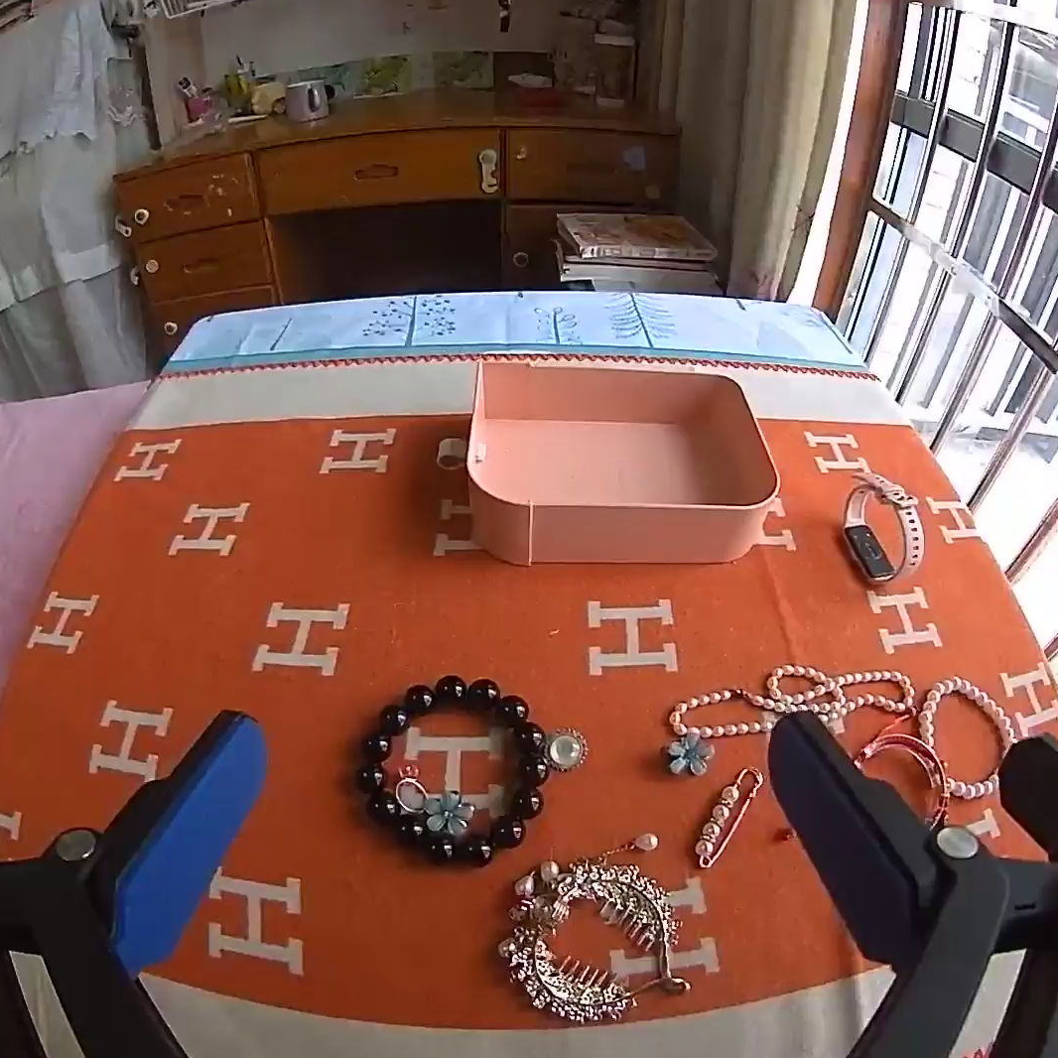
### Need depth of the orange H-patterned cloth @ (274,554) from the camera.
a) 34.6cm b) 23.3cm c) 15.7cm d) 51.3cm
a

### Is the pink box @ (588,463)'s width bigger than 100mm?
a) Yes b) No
a

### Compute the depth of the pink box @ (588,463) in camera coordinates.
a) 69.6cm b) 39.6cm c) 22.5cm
b

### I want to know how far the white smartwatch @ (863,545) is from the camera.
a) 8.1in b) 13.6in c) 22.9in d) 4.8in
b

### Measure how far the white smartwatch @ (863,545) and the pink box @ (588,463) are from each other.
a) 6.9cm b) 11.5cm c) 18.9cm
c

